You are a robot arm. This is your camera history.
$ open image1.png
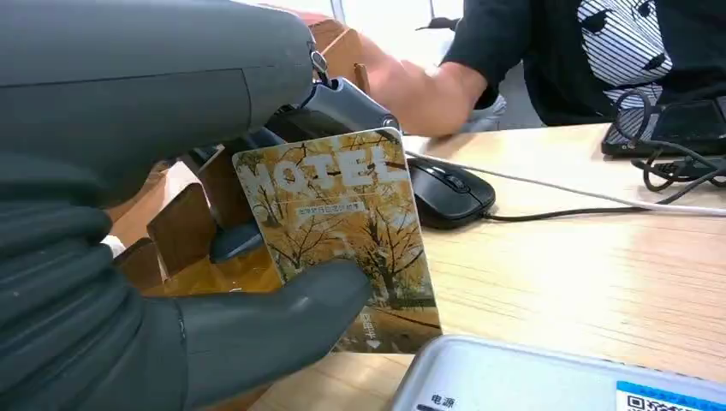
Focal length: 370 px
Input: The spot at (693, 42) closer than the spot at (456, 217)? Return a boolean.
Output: False
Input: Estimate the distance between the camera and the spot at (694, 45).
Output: Roughly 49.0 cm.
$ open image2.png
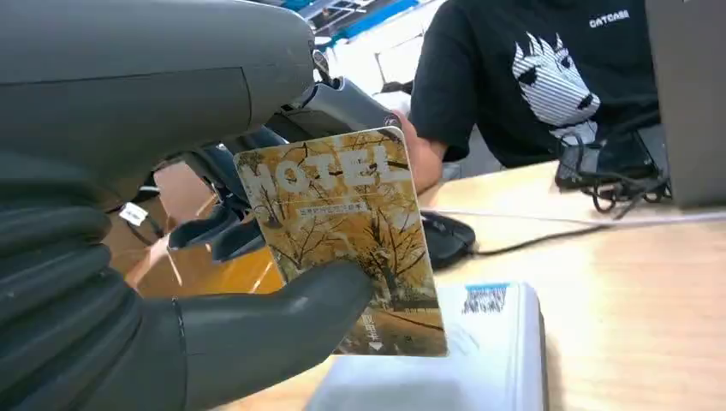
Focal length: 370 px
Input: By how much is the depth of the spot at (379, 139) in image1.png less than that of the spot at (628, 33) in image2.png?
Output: 47.9 cm.
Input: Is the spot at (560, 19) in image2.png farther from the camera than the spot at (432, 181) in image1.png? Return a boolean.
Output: True
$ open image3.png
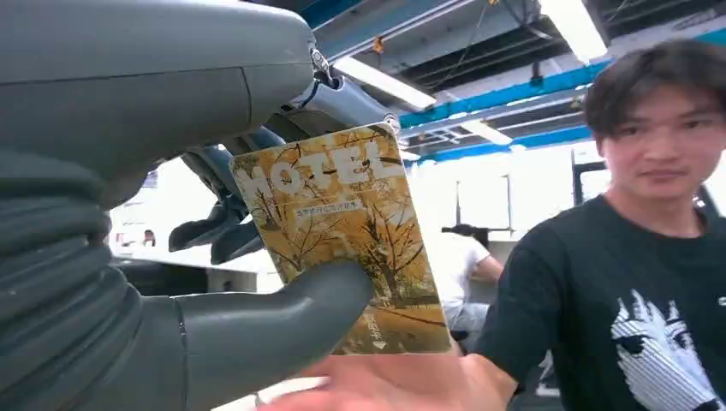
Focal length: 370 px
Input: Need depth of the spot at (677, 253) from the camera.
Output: Roughly 52.4 cm.
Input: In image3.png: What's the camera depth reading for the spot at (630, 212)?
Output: Roughly 56.1 cm.
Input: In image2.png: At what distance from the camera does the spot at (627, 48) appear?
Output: Roughly 57.2 cm.
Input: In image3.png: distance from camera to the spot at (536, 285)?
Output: Roughly 54.6 cm.
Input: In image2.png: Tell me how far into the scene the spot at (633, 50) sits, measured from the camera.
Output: Roughly 57.1 cm.
